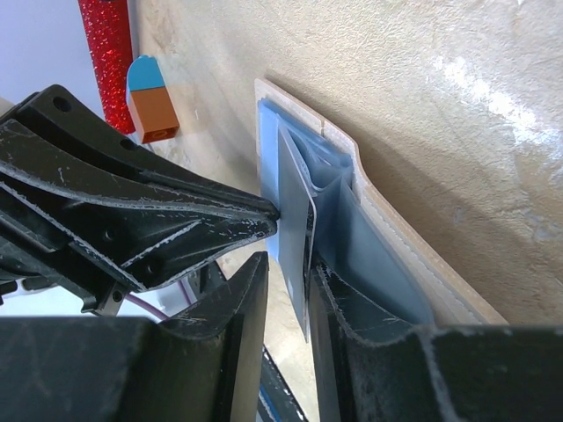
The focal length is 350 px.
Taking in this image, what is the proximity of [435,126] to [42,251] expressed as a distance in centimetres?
17.1

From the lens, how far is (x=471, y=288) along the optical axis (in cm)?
10.6

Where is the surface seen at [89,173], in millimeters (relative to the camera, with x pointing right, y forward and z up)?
(-85, 146, 18)

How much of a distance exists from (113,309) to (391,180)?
151 millimetres

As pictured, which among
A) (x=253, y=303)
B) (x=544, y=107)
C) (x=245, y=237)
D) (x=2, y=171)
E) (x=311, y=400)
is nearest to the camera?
(x=544, y=107)

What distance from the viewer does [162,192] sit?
6.15 inches

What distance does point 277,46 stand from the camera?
0.15 meters

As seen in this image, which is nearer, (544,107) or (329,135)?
(544,107)

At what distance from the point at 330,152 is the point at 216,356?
93 mm

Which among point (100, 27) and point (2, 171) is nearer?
point (2, 171)

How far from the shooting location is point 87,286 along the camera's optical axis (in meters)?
0.17

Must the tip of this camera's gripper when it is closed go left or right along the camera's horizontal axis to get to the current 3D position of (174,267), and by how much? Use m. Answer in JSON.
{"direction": "left", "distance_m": 0.059}

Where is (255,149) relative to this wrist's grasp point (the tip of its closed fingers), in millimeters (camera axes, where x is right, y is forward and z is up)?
(-18, 53, 57)

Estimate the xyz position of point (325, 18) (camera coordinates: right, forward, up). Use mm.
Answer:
(13, 125, 73)

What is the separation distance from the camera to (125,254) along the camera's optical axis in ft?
0.57

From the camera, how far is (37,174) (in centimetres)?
13.4

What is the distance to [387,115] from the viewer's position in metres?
0.12

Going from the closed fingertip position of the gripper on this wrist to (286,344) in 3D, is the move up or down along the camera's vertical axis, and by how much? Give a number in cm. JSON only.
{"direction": "down", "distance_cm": 7.9}

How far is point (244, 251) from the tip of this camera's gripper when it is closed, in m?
0.13

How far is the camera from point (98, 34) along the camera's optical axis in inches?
12.30

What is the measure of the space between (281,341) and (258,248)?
0.258 feet

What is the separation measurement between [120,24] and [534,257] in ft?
1.19

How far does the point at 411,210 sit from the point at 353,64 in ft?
0.18

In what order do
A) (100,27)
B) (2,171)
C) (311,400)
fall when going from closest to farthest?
(2,171), (311,400), (100,27)

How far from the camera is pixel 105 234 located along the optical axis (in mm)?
166

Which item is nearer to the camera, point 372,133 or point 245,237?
point 372,133

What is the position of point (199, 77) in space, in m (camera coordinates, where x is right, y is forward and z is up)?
(-0.062, 0.241, 0.097)
